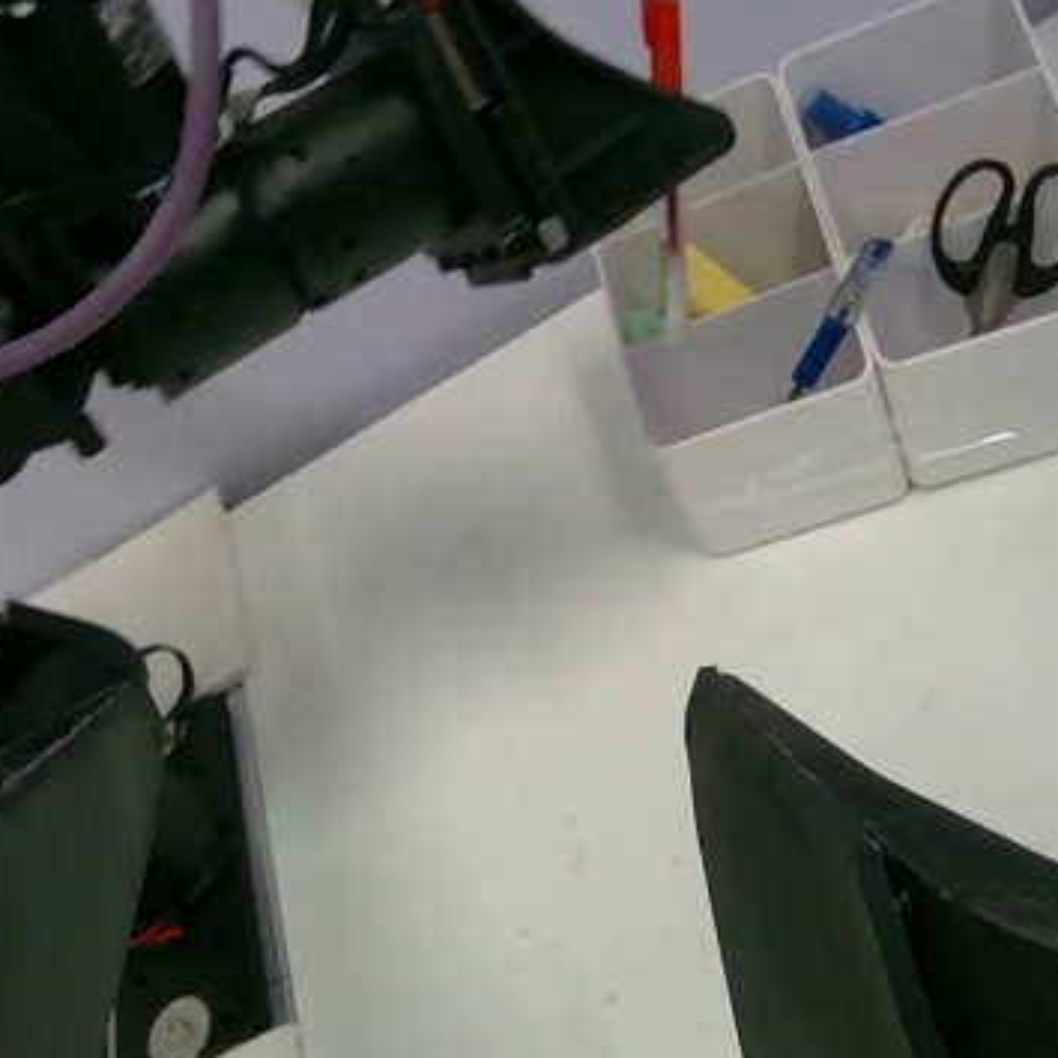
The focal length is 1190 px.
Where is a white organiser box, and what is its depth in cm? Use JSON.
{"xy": [930, 407], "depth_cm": 45.9}
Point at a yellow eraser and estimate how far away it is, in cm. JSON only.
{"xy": [718, 291], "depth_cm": 49.4}
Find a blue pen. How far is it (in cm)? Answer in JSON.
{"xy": [871, 258], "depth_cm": 44.4}
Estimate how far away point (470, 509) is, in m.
0.626
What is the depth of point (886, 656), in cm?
44.8
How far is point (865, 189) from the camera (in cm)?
49.7
